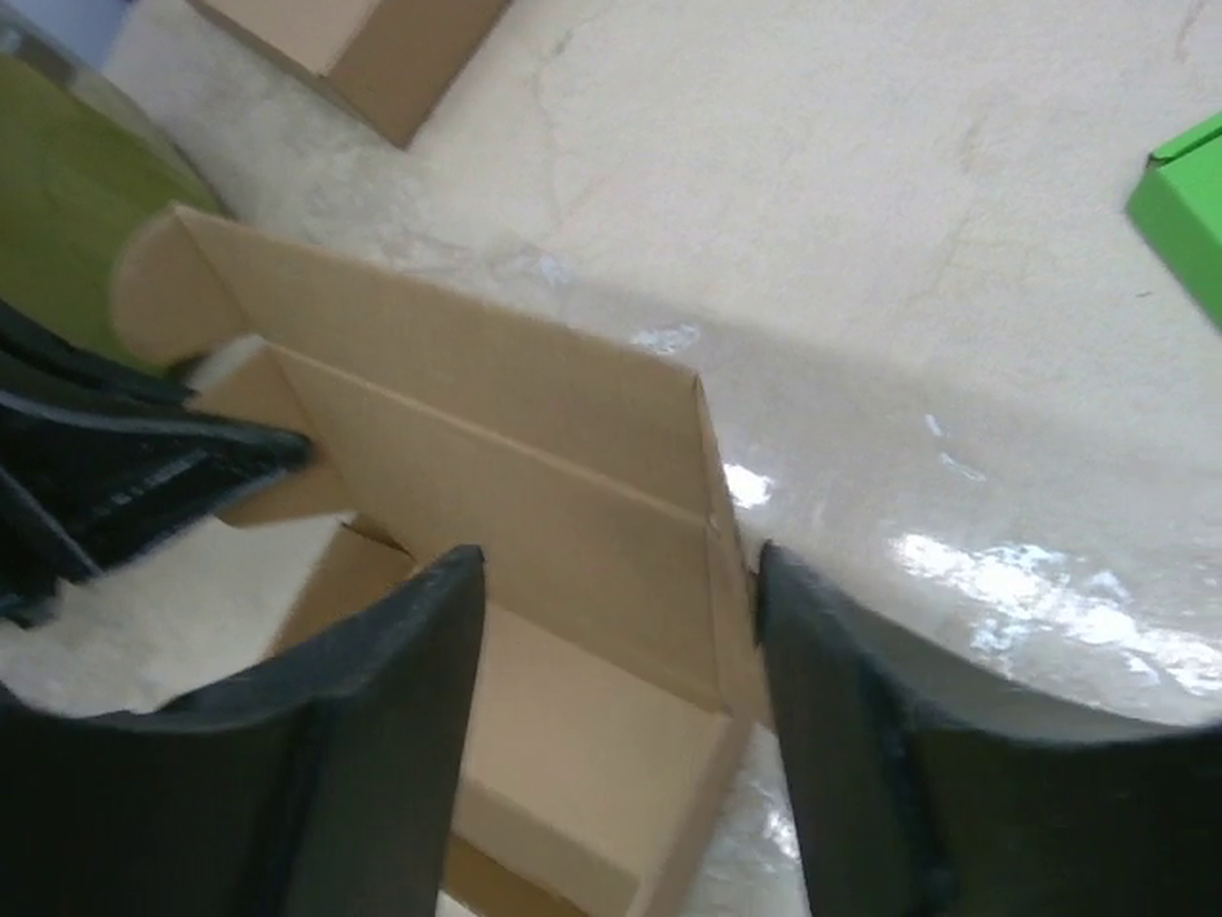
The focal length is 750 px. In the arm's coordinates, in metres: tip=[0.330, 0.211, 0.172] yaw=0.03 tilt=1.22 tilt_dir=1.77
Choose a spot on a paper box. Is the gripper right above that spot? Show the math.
Paper box: at (1177, 199)
Where the gripper would land: (711, 599)
Offset right in the image ≈ 0.143 m
Offset up in the image ≈ 0.131 m
Image right, in the arm's axes = (cos(yaw), sin(yaw)) = (cos(0.03), sin(0.03)) = (1.000, 0.030)
Image up, in the arm's axes = (-sin(yaw), cos(yaw)) = (-0.030, 1.000)
Move = offset right × image right + offset up × image up = 0.143 × (1.000, 0.030) + 0.131 × (-0.030, 1.000) = (0.139, 0.135) m
New position = tip + move = (0.330, 0.211) + (0.139, 0.135) = (0.469, 0.346) m
Length of the move = √(0.139² + 0.135²) = 0.194 m
Lined up (within 0.02 m)? 0.194 ≥ 0.02, so no
